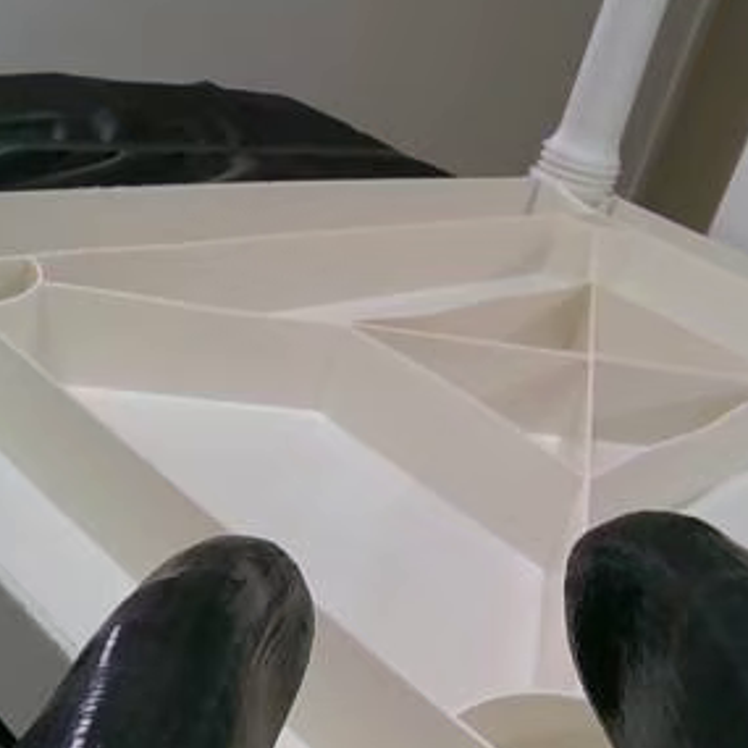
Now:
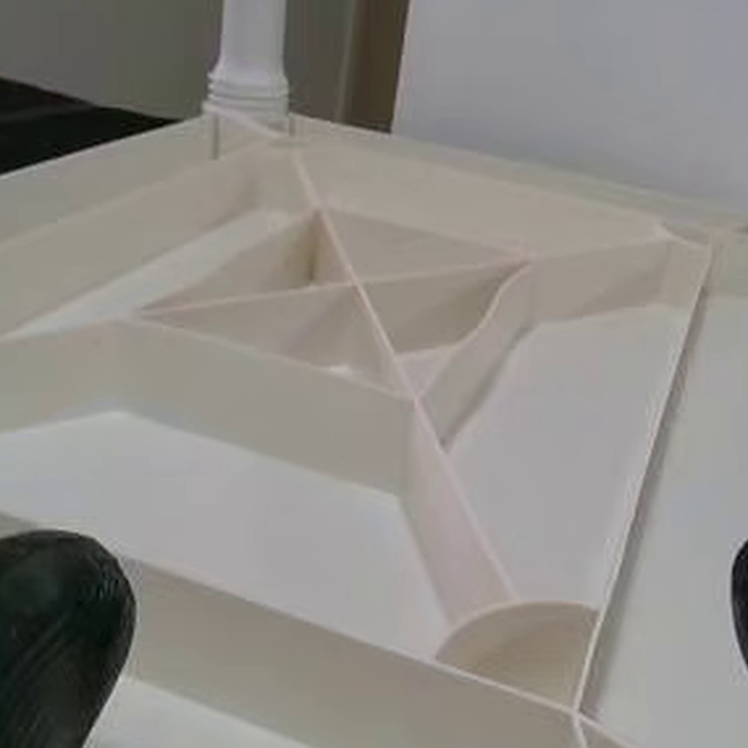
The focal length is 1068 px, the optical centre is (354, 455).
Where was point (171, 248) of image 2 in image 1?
[438, 305]
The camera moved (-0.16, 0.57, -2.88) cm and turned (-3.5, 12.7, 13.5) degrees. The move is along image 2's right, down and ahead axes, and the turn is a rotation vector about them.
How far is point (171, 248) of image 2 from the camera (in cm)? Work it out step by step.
Match in image 1: (438, 305)
Lens distortion: small
Corrected for the turn = (438, 305) rotated by (3.5, -12.7, -13.5) degrees = (156, 248)
Parallax in x = 156 − 171 = -15 px
Pixels from centre = 156 − 354 = -198 px
Depth = (focal length × move right − pixels from centre × move ahead) ÷ parallax = (1068 × (-0.16) − (-198) × (-2.88)) ÷ (-15) = (-170.88 − 570.24) ÷ (-15) = -741.12 ÷ (-15) = 49.4 cm
